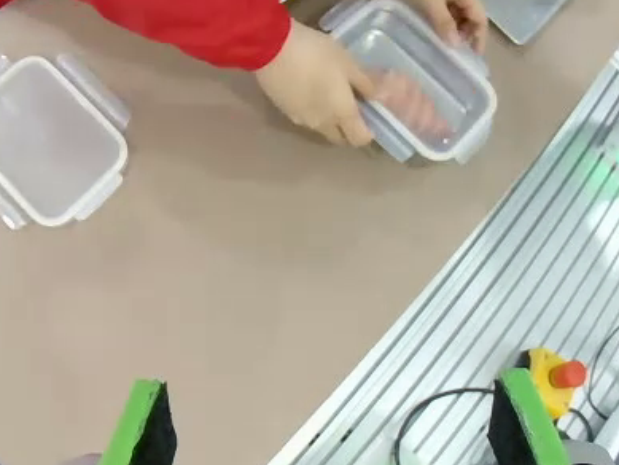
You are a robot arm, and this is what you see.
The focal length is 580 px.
Which sits further from the lens, pixel (46, 282) or the container @ (420, 80)?
The container @ (420, 80)
Identify whichever of pixel (521, 255) and pixel (188, 80) lies farther from the camera.
Pixel (521, 255)
I want the one farther from the camera, pixel (136, 2) or pixel (389, 168).
Pixel (389, 168)
Camera-to-pixel (15, 139) range (centimetres)?
About 57.5 cm
So how far away from us is pixel (460, 21) in this picture (centimetres)?
About 64.6 cm
How far is it from pixel (188, 80) over to the container @ (420, 80) (centimetres)?
About 27.9 cm
